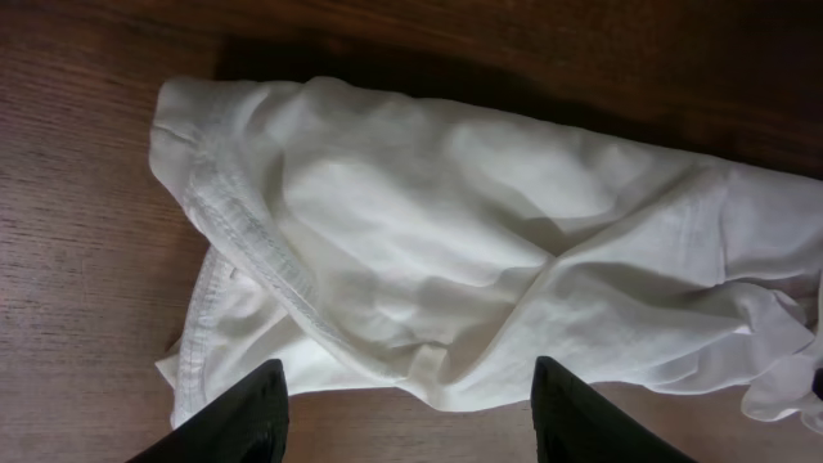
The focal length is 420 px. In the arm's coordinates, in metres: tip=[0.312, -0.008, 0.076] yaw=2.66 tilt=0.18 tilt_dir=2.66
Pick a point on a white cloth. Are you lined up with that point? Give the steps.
White cloth: pixel (453, 238)
Where the gripper would land: (380, 249)
Error right in the picture ≈ 0.026 m
Error up in the picture ≈ 0.004 m
Picture right, in the arm's axes = (cos(yaw), sin(yaw)) = (cos(2.66), sin(2.66)) = (-0.886, 0.463)
Picture up, in the arm's axes = (-sin(yaw), cos(yaw)) = (-0.463, -0.886)
Move = error right × picture right + error up × picture up = 0.026 × (-0.886, 0.463) + 0.004 × (-0.463, -0.886) = (-0.025, 0.008) m
Target = tip + move = (0.312, -0.008) + (-0.025, 0.008) = (0.287, 0.000) m
Length of the move = √((-0.025)² + 0.008²) = 0.026 m
Lined up (within 0.02 m)? 0.026 ≥ 0.02, so no
